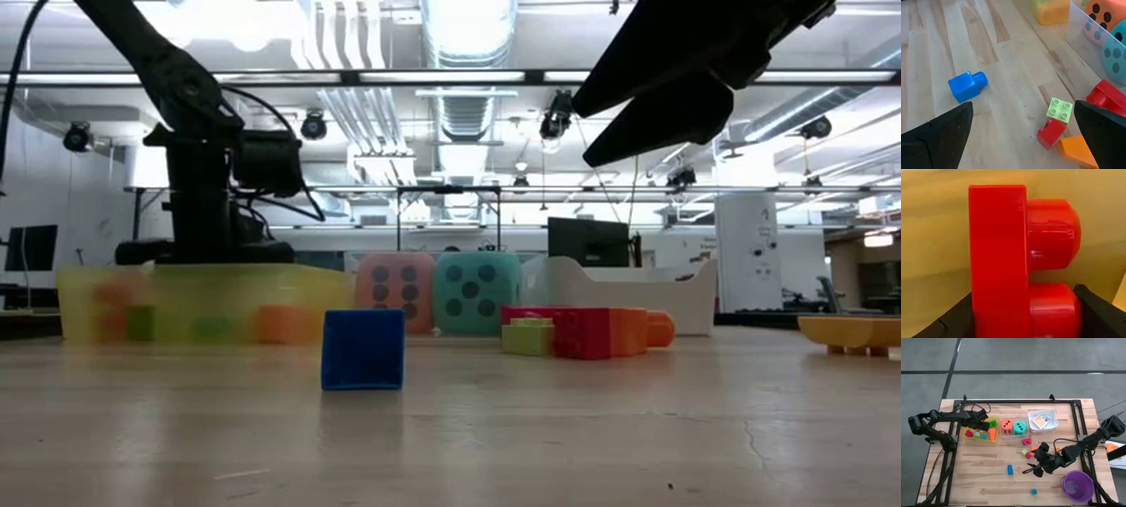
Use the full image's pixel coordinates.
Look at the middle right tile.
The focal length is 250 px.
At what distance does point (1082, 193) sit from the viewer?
0.105m

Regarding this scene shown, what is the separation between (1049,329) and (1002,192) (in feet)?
0.155

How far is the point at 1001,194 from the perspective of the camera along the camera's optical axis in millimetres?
78

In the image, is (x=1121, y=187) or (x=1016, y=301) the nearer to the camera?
(x=1016, y=301)

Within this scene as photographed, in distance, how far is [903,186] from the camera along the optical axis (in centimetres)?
10.6

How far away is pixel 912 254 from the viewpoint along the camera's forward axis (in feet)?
0.357

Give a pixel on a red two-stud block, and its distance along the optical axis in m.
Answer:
(999,268), 0.078 m

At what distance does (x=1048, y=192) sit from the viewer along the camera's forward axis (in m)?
0.105

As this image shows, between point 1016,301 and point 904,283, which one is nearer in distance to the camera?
point 1016,301

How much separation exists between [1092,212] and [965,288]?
0.064 meters

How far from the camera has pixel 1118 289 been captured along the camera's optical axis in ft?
0.358

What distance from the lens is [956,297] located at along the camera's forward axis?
0.111m

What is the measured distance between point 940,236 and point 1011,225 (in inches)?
1.72

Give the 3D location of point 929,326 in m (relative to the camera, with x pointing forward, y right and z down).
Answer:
(0.069, -0.024, 0.021)

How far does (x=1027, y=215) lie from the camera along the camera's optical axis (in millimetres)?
79

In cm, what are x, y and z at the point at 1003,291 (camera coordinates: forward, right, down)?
(7.8, -0.3, 1.2)
